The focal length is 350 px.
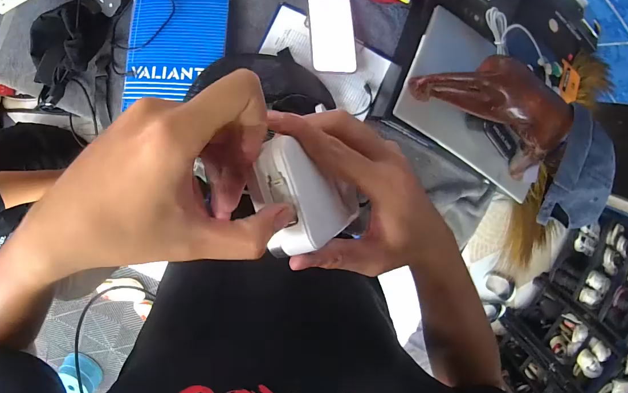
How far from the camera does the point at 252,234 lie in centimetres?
16.6

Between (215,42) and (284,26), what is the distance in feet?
0.415

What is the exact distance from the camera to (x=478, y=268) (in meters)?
1.572

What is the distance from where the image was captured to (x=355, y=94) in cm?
60.8

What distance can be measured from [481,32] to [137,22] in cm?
60.6

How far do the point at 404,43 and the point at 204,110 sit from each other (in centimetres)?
53.3

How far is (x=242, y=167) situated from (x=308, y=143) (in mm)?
41

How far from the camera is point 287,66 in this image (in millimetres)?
581

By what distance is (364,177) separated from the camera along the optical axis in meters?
0.220

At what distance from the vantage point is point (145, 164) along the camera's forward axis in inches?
5.51

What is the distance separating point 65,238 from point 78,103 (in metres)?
0.557

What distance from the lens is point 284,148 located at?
0.623 ft

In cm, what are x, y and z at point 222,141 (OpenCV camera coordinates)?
(-5.2, -3.2, 19.6)

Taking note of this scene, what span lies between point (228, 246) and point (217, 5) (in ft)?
1.675

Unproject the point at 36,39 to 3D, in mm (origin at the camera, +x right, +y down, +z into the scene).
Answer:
(-489, -305, 450)

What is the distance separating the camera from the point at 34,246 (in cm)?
14.0

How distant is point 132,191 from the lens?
0.142 m

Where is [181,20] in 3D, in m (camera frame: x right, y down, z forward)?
(-0.209, -0.303, 0.513)
